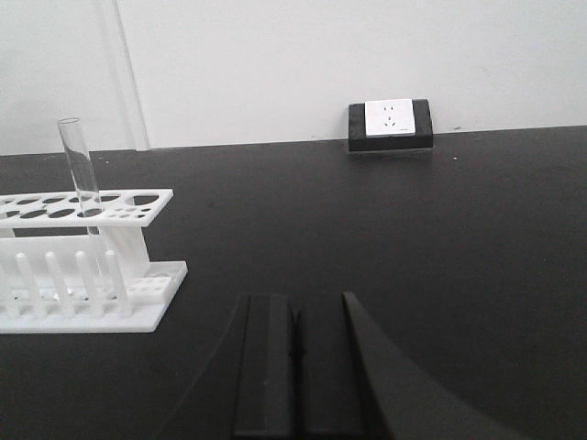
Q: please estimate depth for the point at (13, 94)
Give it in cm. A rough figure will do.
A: 94 centimetres.
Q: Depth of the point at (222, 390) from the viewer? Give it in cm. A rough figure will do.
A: 8 centimetres.
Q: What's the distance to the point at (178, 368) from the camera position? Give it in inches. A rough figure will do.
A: 14 inches.
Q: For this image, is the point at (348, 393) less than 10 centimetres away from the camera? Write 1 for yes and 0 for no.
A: 1
